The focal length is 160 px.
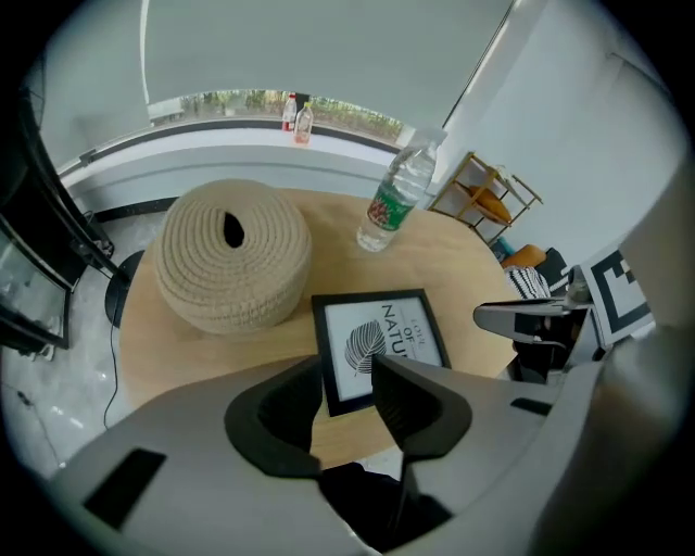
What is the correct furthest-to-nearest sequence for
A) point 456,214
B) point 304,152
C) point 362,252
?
1. point 456,214
2. point 304,152
3. point 362,252

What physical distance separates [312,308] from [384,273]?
15.1cm

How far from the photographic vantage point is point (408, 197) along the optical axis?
215mm

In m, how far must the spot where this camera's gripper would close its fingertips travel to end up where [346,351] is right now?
0.11

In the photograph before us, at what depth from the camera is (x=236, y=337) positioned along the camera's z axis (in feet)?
0.58

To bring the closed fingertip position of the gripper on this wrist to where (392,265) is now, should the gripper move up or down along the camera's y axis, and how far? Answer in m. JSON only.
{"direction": "up", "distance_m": 0.074}

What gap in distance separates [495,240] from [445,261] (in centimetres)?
163.8

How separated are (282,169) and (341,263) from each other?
80.2 cm

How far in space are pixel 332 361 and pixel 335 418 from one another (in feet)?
0.25

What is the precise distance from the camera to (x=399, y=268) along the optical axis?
32.0 cm

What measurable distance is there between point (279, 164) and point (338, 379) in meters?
0.96

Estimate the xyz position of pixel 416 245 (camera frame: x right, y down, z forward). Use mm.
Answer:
(166, -73, 381)

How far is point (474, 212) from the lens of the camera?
139.7cm

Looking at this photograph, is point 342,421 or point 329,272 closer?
point 342,421

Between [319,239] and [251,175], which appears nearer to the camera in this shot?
[319,239]

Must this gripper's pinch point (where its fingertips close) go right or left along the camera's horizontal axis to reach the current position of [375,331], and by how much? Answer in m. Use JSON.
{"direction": "right", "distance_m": 0.032}

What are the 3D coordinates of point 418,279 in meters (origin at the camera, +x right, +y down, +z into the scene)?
(0.144, 0.008, 0.322)

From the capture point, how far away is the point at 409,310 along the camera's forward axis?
0.889ft

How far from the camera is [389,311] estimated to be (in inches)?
10.16

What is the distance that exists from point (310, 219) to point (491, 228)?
2185mm

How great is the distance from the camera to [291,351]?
0.19 metres

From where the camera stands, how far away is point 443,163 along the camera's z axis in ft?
3.21

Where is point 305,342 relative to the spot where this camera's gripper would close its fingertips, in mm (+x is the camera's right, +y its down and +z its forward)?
(-64, 34, 93)

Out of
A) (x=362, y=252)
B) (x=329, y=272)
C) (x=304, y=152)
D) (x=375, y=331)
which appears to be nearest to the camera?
(x=375, y=331)

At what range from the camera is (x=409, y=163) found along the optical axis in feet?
0.61

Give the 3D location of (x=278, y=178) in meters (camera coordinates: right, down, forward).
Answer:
(-0.387, -0.542, 0.797)
